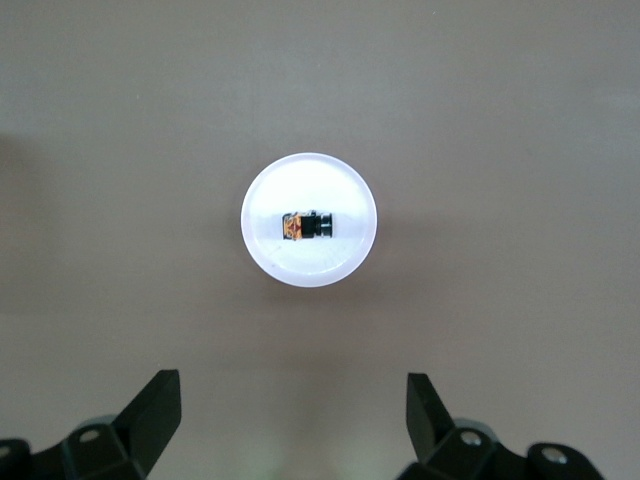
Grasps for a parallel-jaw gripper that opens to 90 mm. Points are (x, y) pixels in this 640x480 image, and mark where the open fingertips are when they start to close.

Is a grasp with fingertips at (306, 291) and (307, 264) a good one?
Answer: Yes

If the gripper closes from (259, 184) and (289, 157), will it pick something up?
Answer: No

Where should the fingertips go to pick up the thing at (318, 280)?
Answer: [[264, 152], [284, 189]]

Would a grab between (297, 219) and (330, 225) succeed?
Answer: No

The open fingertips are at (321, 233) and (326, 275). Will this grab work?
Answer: No

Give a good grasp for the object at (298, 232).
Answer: [[306, 203], [310, 242]]

